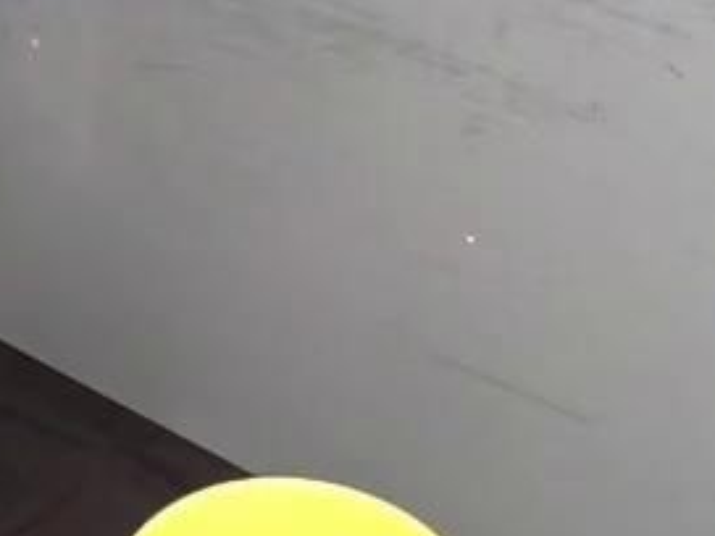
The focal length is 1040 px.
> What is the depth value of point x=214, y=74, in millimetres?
754 millimeters
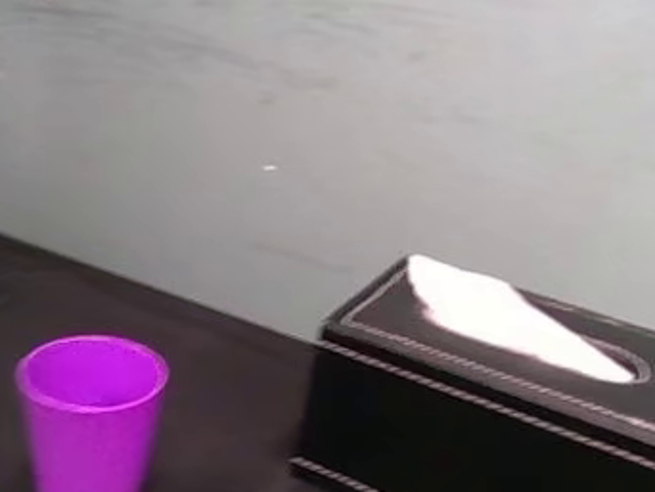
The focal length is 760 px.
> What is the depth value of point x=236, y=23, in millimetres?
796 millimeters
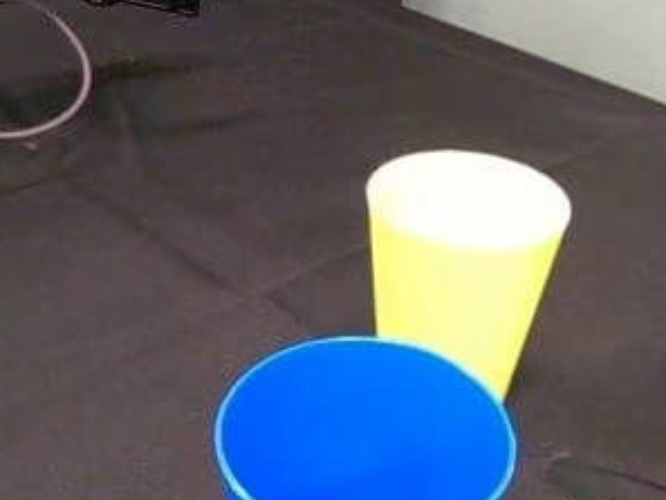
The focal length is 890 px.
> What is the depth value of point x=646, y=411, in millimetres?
318 millimeters
